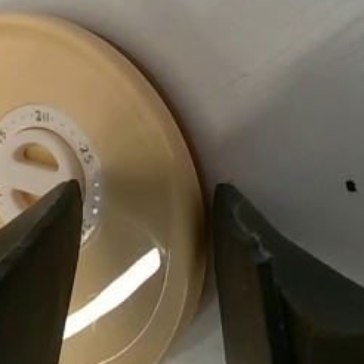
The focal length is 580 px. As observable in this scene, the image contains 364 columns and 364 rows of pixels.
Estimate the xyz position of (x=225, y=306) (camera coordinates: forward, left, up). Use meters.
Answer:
(0.123, -0.009, -0.026)

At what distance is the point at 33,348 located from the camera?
100mm

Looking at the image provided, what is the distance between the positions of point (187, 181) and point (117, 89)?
2.9 centimetres

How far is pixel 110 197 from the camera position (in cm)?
15.7

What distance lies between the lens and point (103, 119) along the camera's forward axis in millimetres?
150

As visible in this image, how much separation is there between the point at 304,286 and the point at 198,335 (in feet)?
0.283

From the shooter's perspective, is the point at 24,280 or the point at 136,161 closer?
the point at 24,280

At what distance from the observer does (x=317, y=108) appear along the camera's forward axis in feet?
0.445

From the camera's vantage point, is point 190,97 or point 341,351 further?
point 190,97

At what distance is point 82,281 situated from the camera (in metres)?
0.168

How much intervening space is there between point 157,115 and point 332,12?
48 millimetres

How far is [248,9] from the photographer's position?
13.8 cm

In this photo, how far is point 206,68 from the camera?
0.146 metres

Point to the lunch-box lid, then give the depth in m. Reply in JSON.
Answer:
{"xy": [16, 117], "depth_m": 0.162}

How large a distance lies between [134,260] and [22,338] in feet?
0.219

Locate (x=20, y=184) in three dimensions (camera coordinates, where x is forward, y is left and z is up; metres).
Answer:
(0.168, 0.047, -0.001)

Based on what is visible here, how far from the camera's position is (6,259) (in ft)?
0.306

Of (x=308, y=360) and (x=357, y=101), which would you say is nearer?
(x=308, y=360)
